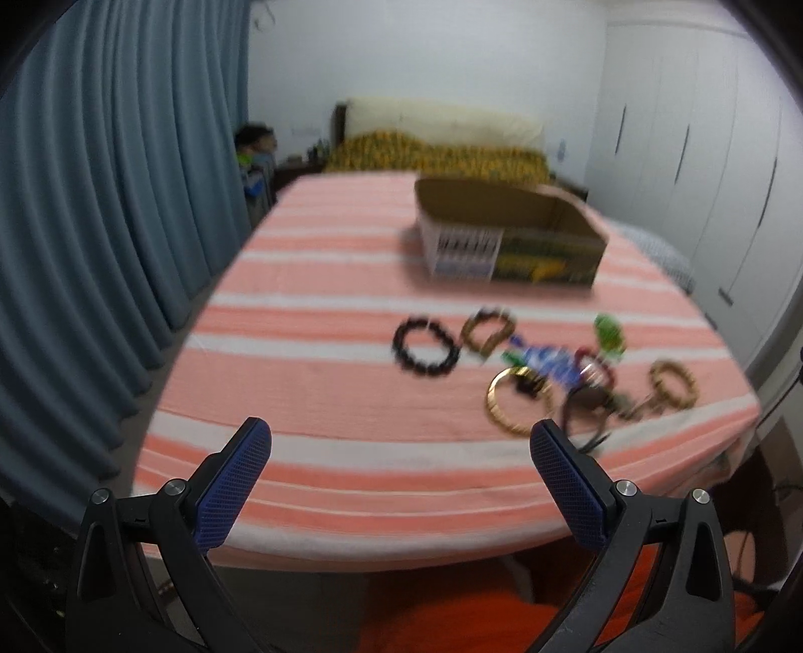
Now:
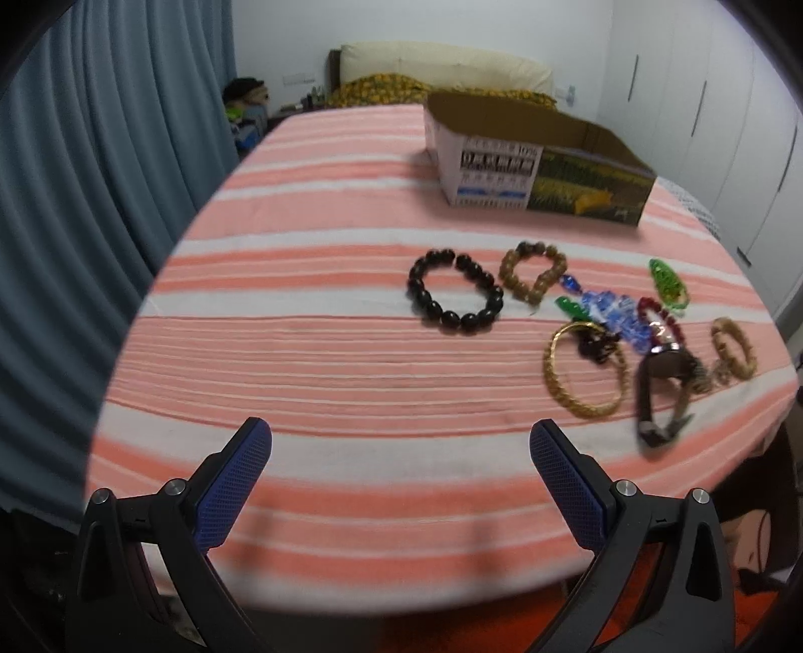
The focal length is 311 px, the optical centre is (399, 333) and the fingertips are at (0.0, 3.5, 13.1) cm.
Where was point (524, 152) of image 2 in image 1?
[488, 236]
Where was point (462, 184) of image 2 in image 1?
[439, 262]
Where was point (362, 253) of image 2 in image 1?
[360, 316]
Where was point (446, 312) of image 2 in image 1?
[418, 361]
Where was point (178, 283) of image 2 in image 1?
[218, 326]
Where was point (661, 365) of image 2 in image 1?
[587, 399]
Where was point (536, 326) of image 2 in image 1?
[483, 372]
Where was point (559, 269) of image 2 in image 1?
[508, 330]
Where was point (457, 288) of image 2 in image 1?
[427, 344]
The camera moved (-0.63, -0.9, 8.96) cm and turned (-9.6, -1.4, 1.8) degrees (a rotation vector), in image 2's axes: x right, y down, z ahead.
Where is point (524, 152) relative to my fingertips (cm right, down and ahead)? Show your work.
Match in image 1: (488, 236)
Lens distortion: too large to triangulate
Estimated depth: about 24.3 cm
Right of the camera: about 11.9 cm
Down from the camera: about -17.2 cm
Offset = (right, down, depth) - fingertips = (11.9, -17.2, 24.3) - (0.0, 3.5, 13.1) = (11.9, -20.7, 11.2) cm
If I closed now, would that point be between the fingertips? no
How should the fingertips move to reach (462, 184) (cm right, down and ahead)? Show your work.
Match in image 1: (439, 262)
Lens distortion: too large to triangulate
Estimated depth: about 27.6 cm
Right of the camera: about 6.2 cm
Down from the camera: about -14.6 cm
Offset = (right, down, depth) - fingertips = (6.2, -14.6, 27.6) - (0.0, 3.5, 13.1) = (6.2, -18.1, 14.5) cm
If I closed now, would that point be between the fingertips? no
